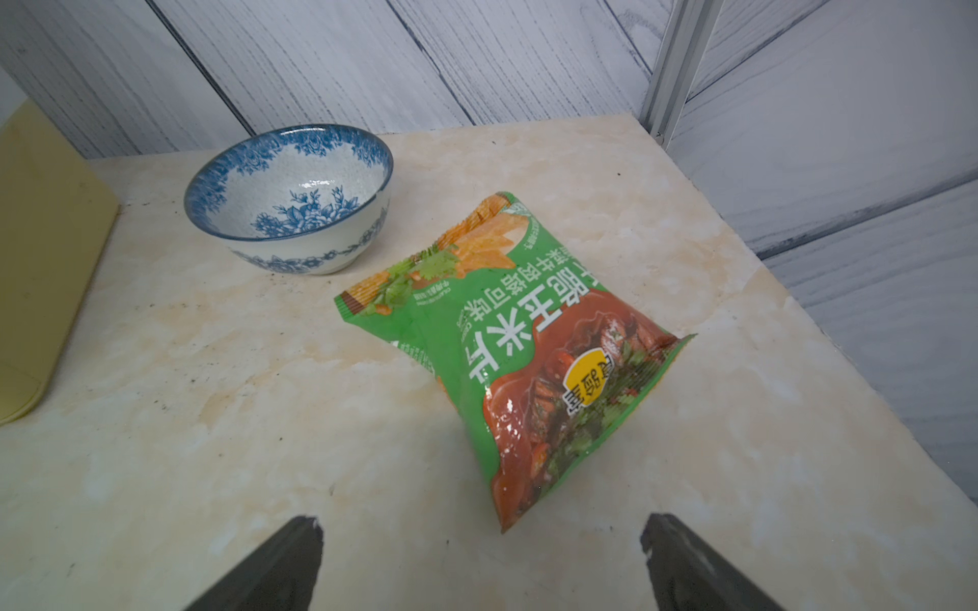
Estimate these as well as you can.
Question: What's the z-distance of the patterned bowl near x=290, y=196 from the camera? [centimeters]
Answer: 24.7 centimeters.

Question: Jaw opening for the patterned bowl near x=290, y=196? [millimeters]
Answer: 113 millimeters.

